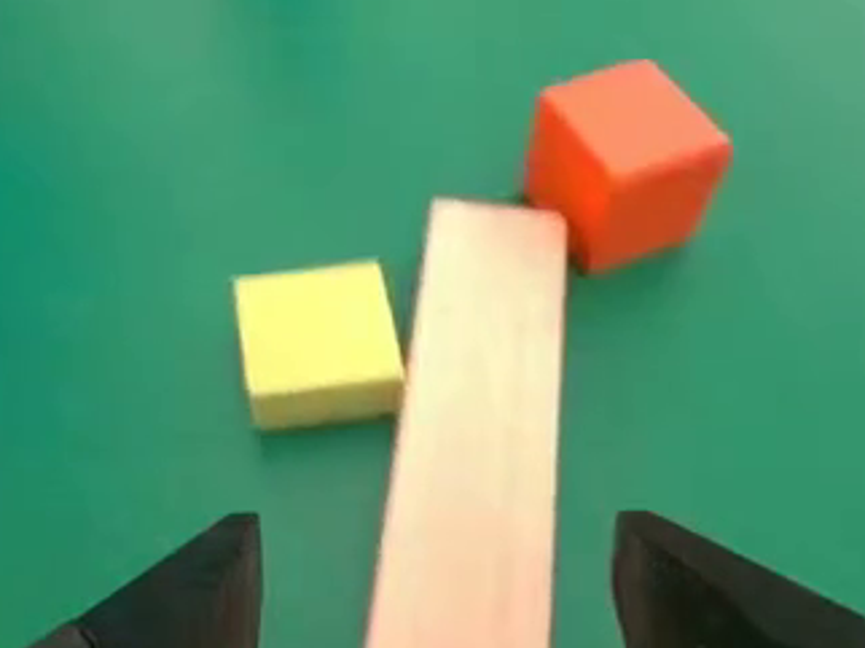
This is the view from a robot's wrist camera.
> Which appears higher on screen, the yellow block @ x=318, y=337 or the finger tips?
the yellow block @ x=318, y=337
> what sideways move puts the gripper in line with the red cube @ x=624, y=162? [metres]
0.044 m right
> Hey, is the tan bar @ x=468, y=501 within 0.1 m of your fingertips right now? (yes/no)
yes
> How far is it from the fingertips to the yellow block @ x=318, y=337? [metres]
around 0.069 m
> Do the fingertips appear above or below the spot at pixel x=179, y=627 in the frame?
above
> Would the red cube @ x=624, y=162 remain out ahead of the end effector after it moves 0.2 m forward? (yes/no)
no
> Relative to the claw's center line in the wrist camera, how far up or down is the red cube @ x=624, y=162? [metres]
0.039 m up
